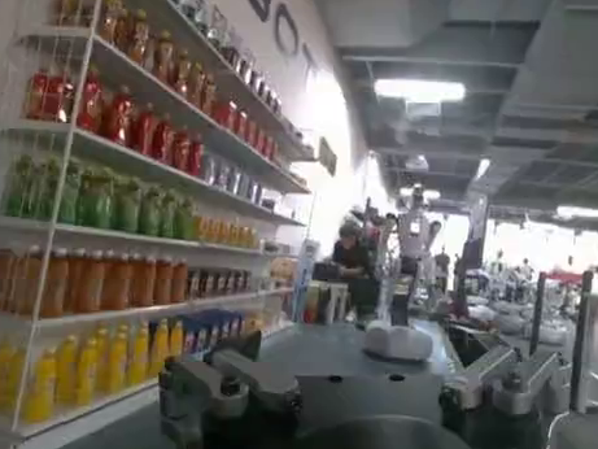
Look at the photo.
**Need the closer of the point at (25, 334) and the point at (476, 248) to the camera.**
point at (25, 334)

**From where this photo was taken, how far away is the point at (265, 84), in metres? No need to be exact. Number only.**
3.0

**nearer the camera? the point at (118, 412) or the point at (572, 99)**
point at (118, 412)

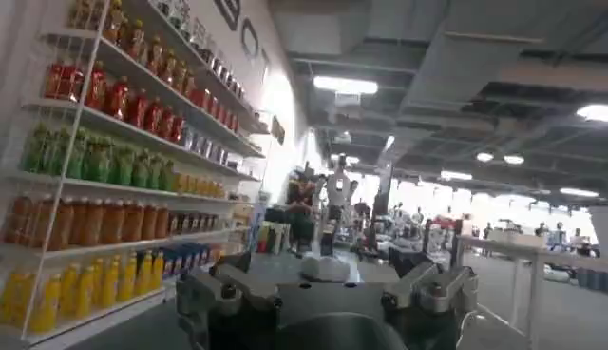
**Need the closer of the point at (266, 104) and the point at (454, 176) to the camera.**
point at (266, 104)

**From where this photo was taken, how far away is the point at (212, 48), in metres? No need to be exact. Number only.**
3.0

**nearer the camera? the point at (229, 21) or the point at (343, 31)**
point at (229, 21)

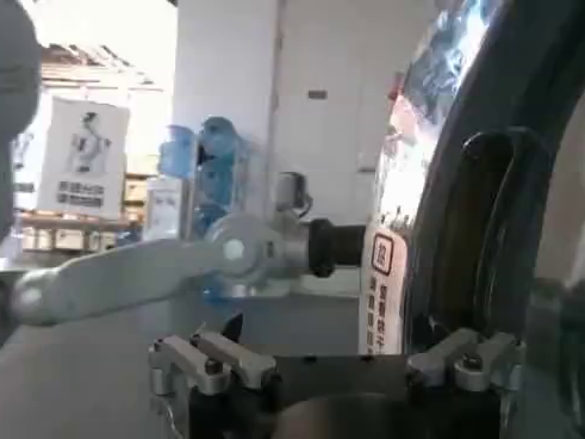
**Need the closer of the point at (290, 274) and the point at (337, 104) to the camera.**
point at (290, 274)

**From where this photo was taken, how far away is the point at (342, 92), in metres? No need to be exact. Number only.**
3.8

